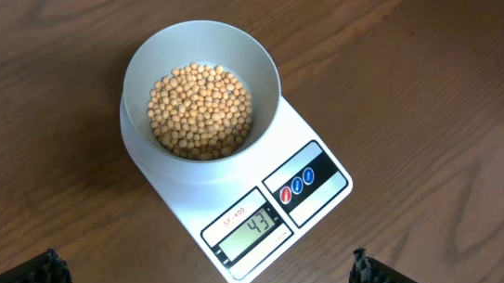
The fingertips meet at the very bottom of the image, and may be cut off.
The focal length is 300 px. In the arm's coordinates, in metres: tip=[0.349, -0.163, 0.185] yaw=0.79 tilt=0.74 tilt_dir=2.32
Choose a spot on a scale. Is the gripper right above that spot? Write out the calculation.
Scale: pixel (249, 199)
Where the gripper would land: (203, 261)
Gap right in the picture ≈ 0.041 m
Gap up in the picture ≈ 0.054 m
Picture right, in the arm's axes = (cos(yaw), sin(yaw)) = (cos(0.79), sin(0.79)) = (0.704, 0.710)
Picture up, in the arm's axes = (-sin(yaw), cos(yaw)) = (-0.710, 0.704)
Move = gap right · picture right + gap up · picture up = 0.041 · (0.704, 0.710) + 0.054 · (-0.710, 0.704) = (-0.009, 0.067) m
New position = tip + move = (0.349, -0.163) + (-0.009, 0.067) = (0.340, -0.096) m
Length of the move = √((-0.009)² + 0.067²) = 0.068 m
Lined up (within 0.02 m)? 0.068 ≥ 0.02, so no
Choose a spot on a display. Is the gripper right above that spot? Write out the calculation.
Display: pixel (252, 228)
Where the gripper would land: (203, 261)
Gap right in the picture ≈ 0.044 m
Gap up in the picture ≈ 0.028 m
Picture right, in the arm's axes = (cos(yaw), sin(yaw)) = (cos(0.79), sin(0.79)) = (0.704, 0.710)
Picture up, in the arm's axes = (-sin(yaw), cos(yaw)) = (-0.710, 0.704)
Move = gap right · picture right + gap up · picture up = 0.044 · (0.704, 0.710) + 0.028 · (-0.710, 0.704) = (0.011, 0.051) m
New position = tip + move = (0.349, -0.163) + (0.011, 0.051) = (0.360, -0.112) m
Length of the move = √(0.011² + 0.051²) = 0.052 m
Lined up (within 0.02 m)? 0.052 ≥ 0.02, so no
